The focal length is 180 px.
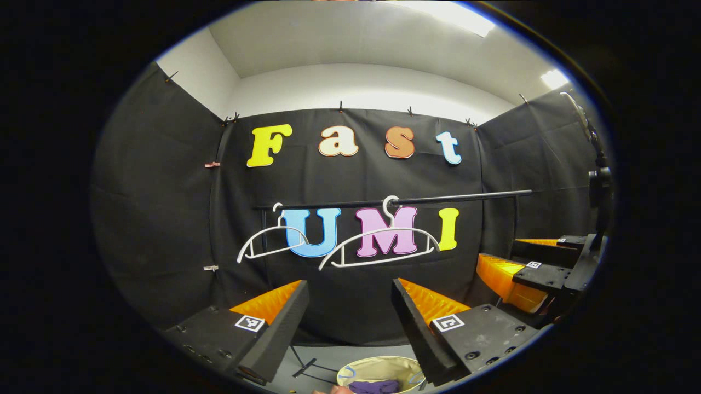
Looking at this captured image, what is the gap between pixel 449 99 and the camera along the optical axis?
1.175 m

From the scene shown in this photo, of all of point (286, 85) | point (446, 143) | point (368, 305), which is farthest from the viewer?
point (286, 85)

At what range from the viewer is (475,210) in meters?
0.977

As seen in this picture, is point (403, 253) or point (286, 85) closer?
point (403, 253)

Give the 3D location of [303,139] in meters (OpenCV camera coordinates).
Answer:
(-0.291, -0.428, 1.002)

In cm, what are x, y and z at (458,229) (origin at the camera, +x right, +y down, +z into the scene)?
(68.7, 21.6, 95.2)

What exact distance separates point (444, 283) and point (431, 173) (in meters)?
0.834

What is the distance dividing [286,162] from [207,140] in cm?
60.8

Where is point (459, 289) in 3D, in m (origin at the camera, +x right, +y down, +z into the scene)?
(0.780, 0.729, 0.918)

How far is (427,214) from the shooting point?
0.953 m

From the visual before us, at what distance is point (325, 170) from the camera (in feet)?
3.256

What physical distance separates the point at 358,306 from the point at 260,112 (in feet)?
5.588

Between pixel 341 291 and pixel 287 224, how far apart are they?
526mm

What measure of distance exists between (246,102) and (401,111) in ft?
4.522

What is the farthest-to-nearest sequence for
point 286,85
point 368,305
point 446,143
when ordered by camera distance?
point 286,85 → point 446,143 → point 368,305

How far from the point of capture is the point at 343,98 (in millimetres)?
1148

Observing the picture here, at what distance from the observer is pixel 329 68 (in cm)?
135.1

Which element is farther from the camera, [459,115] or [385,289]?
[459,115]

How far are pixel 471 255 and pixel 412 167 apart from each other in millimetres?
811

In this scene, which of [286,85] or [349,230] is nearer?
[349,230]

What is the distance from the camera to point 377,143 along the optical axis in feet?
3.373

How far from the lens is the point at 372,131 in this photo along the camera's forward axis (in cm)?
103.3

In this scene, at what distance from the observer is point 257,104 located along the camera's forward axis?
116.5 centimetres
